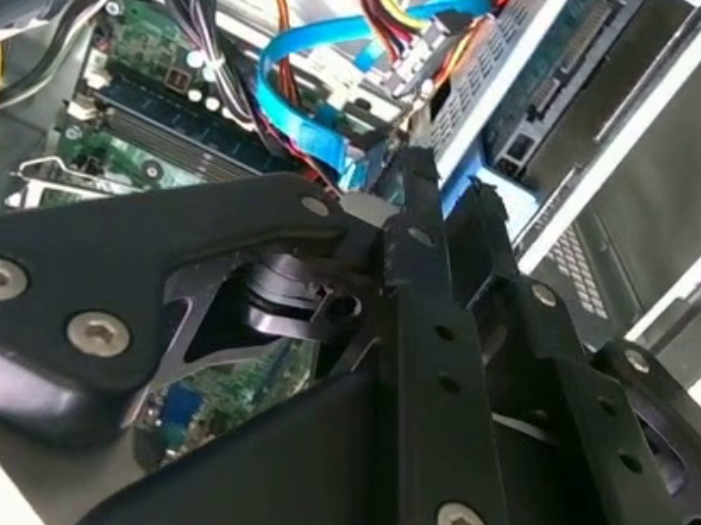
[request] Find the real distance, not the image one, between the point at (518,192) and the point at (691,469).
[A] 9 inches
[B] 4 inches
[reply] B
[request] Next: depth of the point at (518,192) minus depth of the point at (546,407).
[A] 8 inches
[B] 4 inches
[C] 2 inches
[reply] B
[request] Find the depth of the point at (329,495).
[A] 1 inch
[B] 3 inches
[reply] B
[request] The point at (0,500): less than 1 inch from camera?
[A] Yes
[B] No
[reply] B
